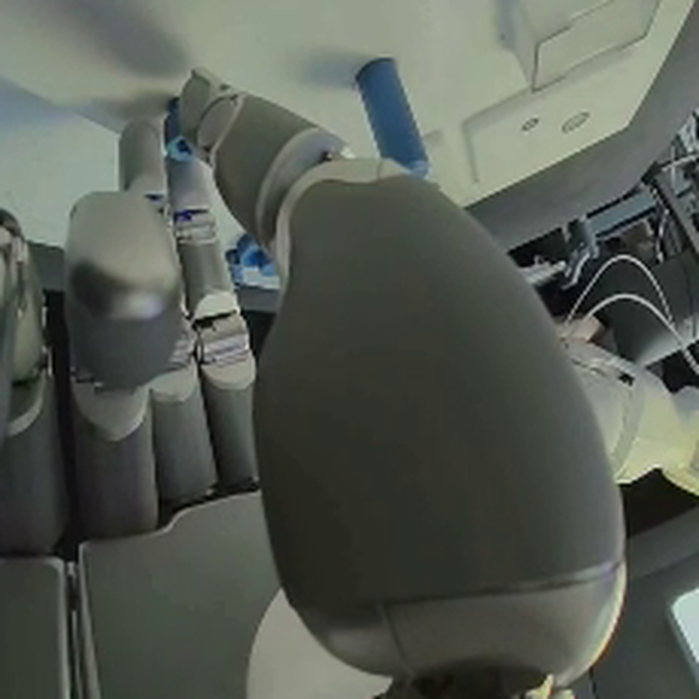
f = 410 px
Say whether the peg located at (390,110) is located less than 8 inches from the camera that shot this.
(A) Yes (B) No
(A) Yes
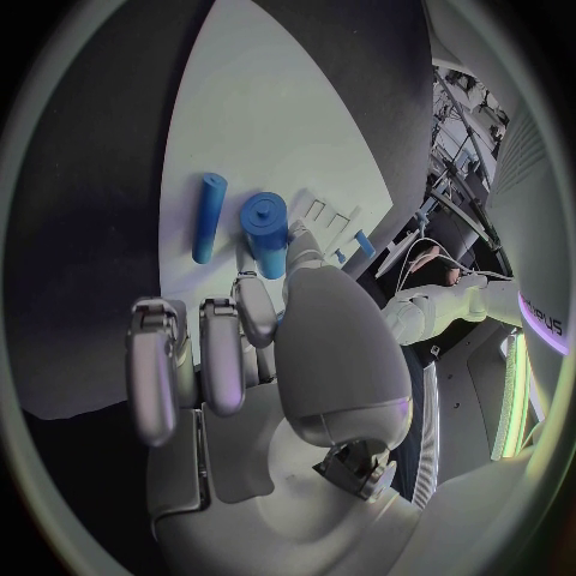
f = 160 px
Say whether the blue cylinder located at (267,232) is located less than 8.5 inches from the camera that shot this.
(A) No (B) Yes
(B) Yes
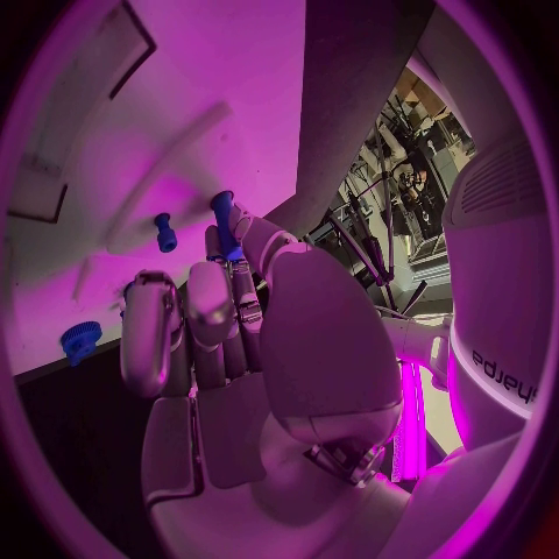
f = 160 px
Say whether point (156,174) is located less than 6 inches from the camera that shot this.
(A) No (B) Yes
(B) Yes
